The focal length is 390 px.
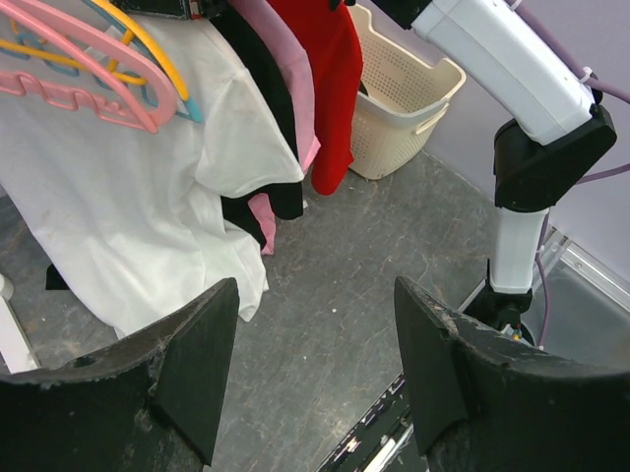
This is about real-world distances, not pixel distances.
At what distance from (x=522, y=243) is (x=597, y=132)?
0.189m

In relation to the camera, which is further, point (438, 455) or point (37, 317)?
point (37, 317)

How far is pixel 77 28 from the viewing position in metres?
0.308

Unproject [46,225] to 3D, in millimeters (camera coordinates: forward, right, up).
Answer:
(573, -414, 15)

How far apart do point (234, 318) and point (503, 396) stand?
4.00 inches

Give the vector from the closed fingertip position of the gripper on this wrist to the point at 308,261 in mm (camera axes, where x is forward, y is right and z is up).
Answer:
(567, -21, -29)

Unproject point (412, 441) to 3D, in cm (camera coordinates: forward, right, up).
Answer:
(57.2, 13.8, -30.9)

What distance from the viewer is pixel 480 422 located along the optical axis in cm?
6.9

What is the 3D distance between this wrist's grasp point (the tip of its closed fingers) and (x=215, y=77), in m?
0.303

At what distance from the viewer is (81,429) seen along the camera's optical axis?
0.177ft

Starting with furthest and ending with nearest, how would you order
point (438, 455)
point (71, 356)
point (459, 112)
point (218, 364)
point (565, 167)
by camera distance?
point (459, 112) → point (71, 356) → point (565, 167) → point (218, 364) → point (438, 455)

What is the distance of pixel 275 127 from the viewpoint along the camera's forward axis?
41.4 cm

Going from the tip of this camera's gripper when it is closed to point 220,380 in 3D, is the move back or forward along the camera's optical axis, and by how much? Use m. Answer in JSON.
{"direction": "back", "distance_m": 0.029}

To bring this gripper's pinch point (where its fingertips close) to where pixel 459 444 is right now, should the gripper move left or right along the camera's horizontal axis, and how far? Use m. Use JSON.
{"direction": "right", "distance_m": 0.031}

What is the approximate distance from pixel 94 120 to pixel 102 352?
448 millimetres

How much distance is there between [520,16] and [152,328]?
365 mm

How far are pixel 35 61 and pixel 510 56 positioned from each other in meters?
0.409

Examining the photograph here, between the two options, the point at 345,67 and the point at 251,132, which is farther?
the point at 345,67

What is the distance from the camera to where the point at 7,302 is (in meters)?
0.583

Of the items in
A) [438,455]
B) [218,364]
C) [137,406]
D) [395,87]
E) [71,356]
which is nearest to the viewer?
[137,406]

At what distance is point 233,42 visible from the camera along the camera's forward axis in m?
0.395

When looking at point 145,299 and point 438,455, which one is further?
point 145,299

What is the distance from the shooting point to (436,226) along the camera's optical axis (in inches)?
32.04

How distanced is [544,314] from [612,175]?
0.961ft

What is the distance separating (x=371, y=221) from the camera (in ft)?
2.598

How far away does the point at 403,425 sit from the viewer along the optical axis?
0.583 metres

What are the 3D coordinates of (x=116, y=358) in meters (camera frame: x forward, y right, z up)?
(0.075, -0.040, -0.024)
